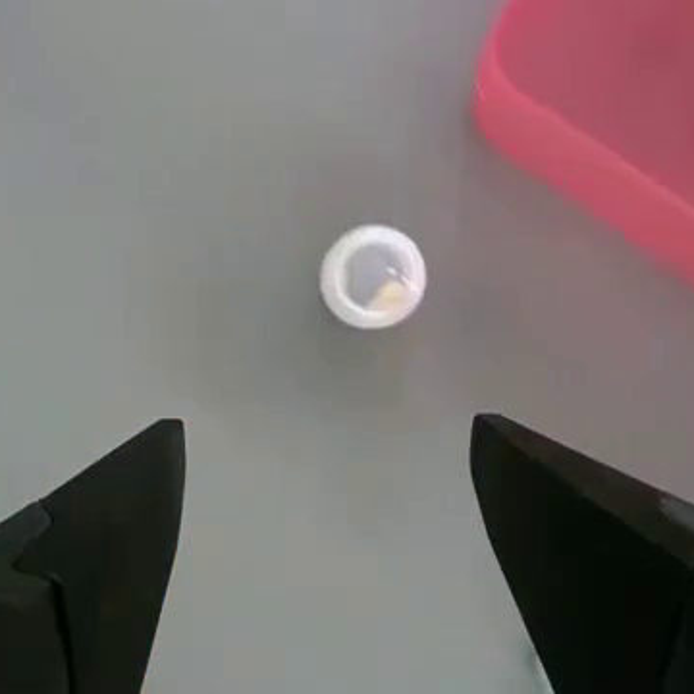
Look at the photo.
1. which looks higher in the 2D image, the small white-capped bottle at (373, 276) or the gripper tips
the small white-capped bottle at (373, 276)
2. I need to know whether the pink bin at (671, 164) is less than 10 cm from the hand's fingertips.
no
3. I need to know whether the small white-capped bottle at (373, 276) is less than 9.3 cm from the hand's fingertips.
no
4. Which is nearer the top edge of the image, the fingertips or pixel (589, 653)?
the fingertips
